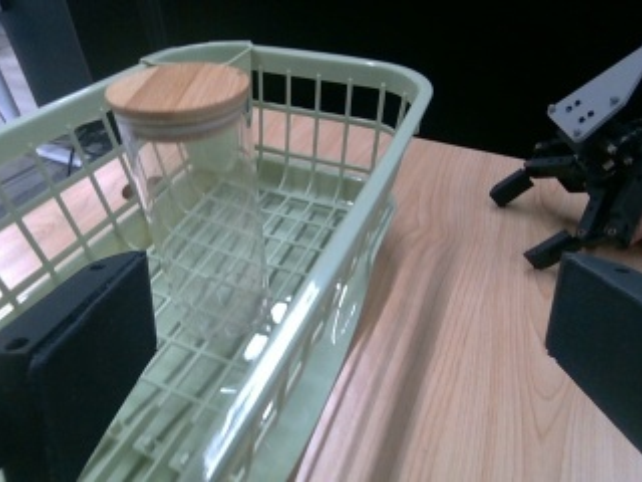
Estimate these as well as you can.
Out of point (428, 312) and point (360, 173), which one is the farther away? Between point (360, 173) and point (428, 312), the one that lies farther from the camera is point (360, 173).
Point (476, 460) is how far from the camera? Measure in cm. The camera sees point (476, 460) at a depth of 25.8 centimeters.
How far would I have to move to get from point (620, 350) to point (307, 402) in a straight line? Measure in cm. Measured in 3D, the distance from point (620, 350) to point (307, 402) is 23.0 centimeters.
Length of the straight line joining point (428, 312) and point (19, 27)? Measure in cm. Measured in 3D, the distance from point (428, 312) to point (19, 27) is 202.6 centimeters.
Point (620, 350) is how far from the camera? Measure in cm. The distance between the lens and point (620, 350) is 7.8 centimeters.
